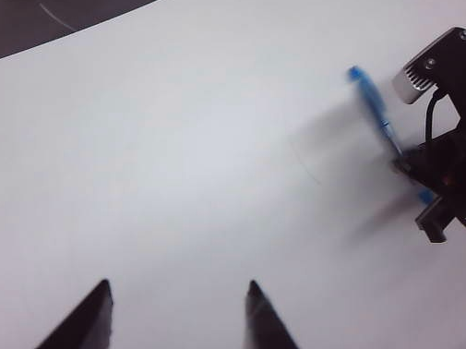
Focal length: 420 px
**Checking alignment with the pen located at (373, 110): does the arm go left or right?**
right

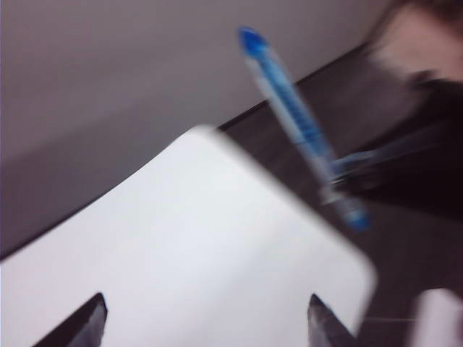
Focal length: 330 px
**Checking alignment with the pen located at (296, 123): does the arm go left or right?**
right

